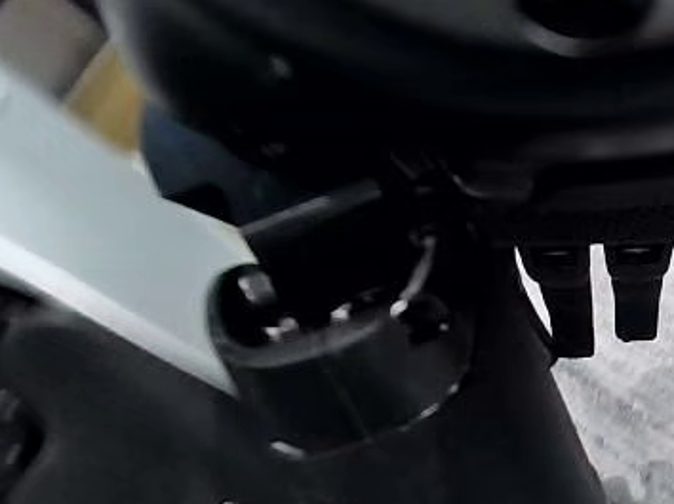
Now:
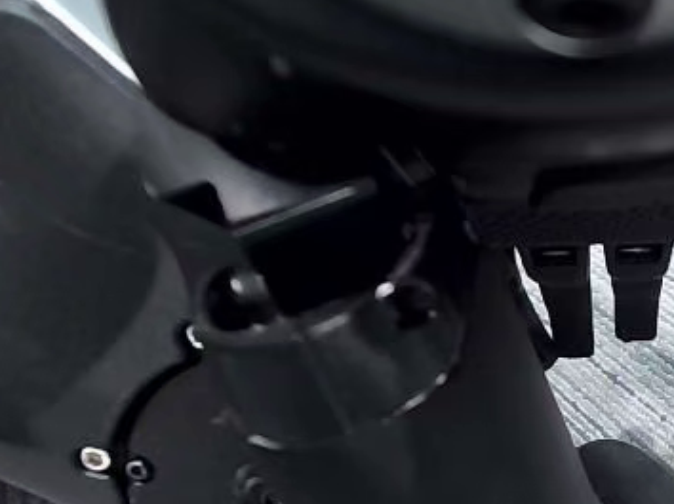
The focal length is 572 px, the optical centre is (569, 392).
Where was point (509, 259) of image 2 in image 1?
on the gripper
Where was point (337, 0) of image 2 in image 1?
on the gripper
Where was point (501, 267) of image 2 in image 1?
on the gripper
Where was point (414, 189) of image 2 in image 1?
on the gripper
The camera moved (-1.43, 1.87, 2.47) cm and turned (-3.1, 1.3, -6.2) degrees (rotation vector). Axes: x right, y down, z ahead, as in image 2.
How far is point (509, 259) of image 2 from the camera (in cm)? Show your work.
Match in image 1: it moves with the camera, so can't triangulate
Depth ≈ 6.9 cm
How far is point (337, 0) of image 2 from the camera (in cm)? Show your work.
Match in image 1: it moves with the camera, so can't triangulate
Depth ≈ 4.2 cm
